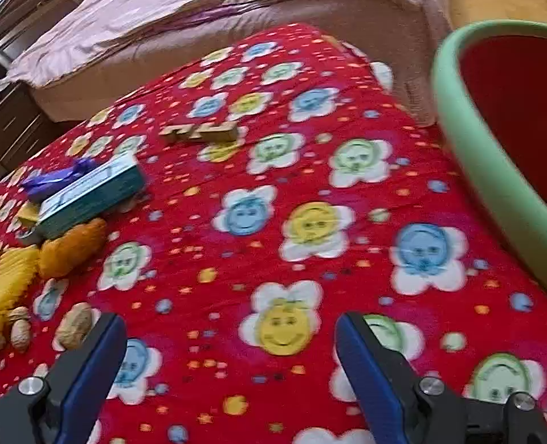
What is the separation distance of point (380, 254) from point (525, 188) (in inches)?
3.01

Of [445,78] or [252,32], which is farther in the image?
[252,32]

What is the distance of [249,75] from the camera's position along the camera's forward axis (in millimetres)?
317

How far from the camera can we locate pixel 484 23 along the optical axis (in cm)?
19.9

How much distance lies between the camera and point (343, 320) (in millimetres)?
109

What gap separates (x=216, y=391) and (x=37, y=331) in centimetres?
15.5

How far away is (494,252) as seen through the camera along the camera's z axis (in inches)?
5.47

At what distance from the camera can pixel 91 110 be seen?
1392 millimetres

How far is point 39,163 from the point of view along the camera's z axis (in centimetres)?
38.8

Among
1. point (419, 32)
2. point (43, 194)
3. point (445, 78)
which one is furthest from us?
point (419, 32)

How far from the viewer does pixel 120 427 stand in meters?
0.142

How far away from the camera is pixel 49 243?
0.683 feet

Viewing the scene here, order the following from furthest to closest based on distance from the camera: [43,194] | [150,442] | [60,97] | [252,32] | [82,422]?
[60,97], [252,32], [43,194], [150,442], [82,422]

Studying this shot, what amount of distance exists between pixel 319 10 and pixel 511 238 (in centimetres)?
76.1

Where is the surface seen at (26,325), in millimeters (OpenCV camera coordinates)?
(-178, 77, 200)

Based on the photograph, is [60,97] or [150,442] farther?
[60,97]

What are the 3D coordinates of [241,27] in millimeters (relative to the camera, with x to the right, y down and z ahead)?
(-72, -516, 821)

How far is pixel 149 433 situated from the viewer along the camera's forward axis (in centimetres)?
13.7

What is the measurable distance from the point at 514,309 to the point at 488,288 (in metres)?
0.016

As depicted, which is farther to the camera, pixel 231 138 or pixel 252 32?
pixel 252 32

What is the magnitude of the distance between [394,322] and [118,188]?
0.202 meters

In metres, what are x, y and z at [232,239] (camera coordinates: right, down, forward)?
(-0.023, 0.010, 0.196)

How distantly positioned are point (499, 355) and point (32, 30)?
250.8cm
